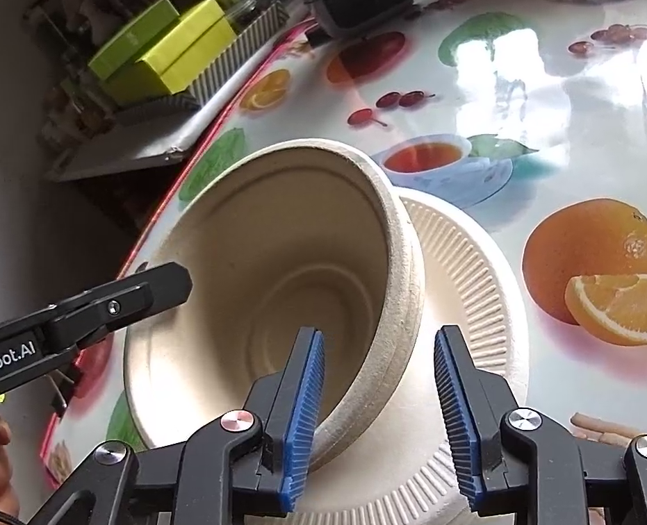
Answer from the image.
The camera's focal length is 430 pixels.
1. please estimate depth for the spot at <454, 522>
about 12.1 centimeters
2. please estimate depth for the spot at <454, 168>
about 23.4 centimeters
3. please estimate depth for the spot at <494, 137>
about 23.1 centimeters
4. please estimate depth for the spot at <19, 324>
about 10.3 centimeters
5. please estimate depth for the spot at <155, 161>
about 54.2 centimeters
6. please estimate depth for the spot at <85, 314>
about 13.2 centimeters
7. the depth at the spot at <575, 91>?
about 21.5 centimeters
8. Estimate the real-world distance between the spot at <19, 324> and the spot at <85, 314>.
about 3.0 centimeters
